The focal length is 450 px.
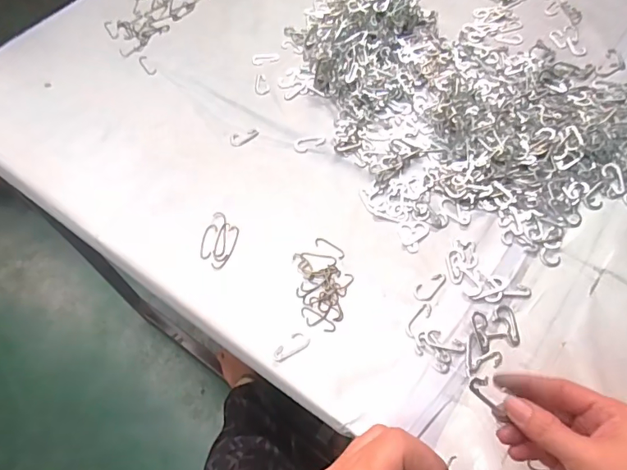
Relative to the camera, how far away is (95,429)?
1.218 meters

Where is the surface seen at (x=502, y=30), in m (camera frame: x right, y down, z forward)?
(0.268, -0.290, 0.640)

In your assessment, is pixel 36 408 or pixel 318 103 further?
pixel 36 408

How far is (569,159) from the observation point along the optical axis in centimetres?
49.5

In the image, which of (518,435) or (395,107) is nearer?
(518,435)

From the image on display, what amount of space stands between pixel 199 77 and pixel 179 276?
0.303m

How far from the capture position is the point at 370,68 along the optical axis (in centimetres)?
57.9

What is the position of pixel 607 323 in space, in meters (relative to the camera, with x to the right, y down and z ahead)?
(0.267, 0.080, 0.410)

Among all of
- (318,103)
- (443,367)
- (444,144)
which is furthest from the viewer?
(318,103)

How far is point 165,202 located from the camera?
20.23 inches

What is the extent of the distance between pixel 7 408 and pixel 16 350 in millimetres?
158

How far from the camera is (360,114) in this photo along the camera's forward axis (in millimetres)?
558

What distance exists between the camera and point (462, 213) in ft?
1.559

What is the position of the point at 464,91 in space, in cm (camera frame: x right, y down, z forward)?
(18.6, -17.7, 55.9)

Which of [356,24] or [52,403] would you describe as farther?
[52,403]

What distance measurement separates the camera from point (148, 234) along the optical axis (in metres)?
0.486

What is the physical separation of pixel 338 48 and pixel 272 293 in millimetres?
348

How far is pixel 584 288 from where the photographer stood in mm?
428

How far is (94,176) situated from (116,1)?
371mm

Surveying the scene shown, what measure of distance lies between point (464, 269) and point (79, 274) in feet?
4.279

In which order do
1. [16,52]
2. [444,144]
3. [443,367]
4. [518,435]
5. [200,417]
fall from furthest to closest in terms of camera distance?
[200,417]
[16,52]
[444,144]
[443,367]
[518,435]

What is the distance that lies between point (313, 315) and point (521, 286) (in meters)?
0.198

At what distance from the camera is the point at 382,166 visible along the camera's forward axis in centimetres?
51.4
